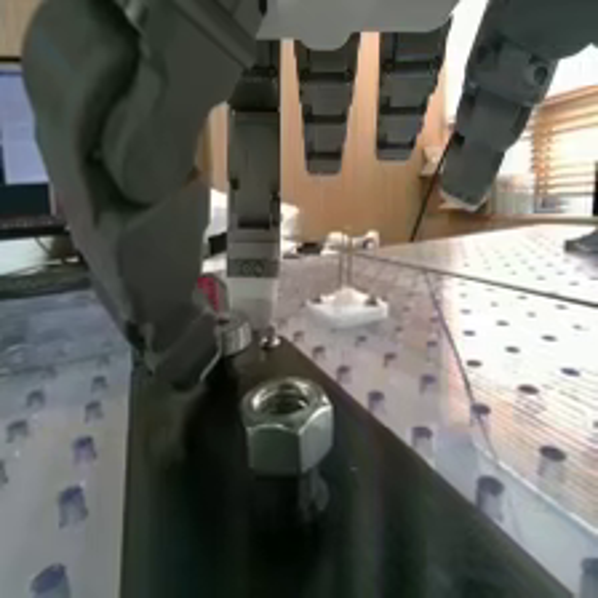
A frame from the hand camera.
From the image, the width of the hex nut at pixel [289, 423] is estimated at 2 cm.
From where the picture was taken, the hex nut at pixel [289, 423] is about 7 cm away.
